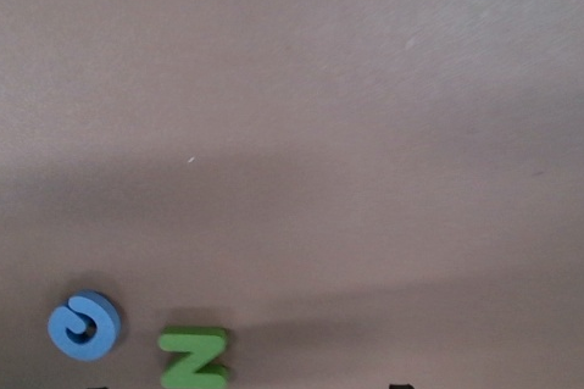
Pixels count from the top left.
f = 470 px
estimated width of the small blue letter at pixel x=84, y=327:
0.03 m
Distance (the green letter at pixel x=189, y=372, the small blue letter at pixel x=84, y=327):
0.05 m
